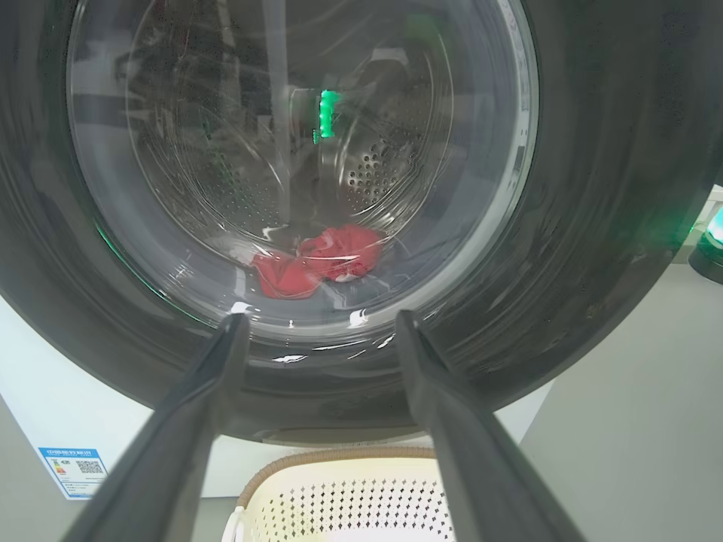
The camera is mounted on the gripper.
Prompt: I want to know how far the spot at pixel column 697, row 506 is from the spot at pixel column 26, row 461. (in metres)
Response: About 1.05 m

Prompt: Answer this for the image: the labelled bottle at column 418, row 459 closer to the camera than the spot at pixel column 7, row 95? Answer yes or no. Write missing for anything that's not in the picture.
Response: missing

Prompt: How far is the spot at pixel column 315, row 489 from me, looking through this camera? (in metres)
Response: About 0.43 m

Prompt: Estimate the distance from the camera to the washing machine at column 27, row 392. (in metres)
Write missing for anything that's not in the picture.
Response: About 0.32 m

